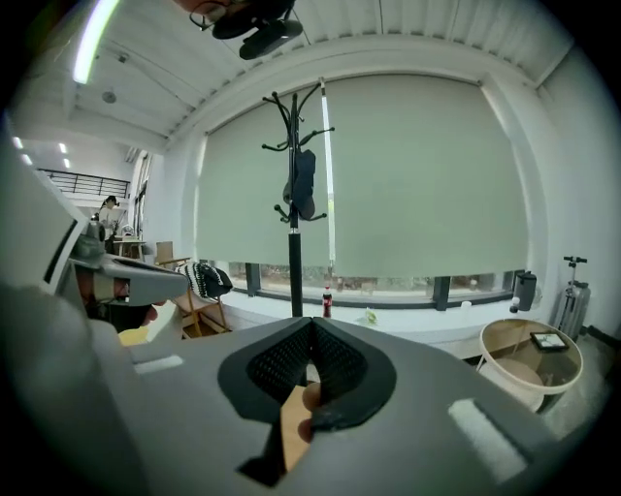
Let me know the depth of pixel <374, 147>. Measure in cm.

87.1cm.

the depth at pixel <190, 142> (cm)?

Its depth is about 134.3cm.

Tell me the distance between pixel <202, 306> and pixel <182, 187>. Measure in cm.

I get 144.8cm.

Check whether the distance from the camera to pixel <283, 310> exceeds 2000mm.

no

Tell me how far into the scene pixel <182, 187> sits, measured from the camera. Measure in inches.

Maybe 53.6in.

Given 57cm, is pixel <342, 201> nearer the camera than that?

no

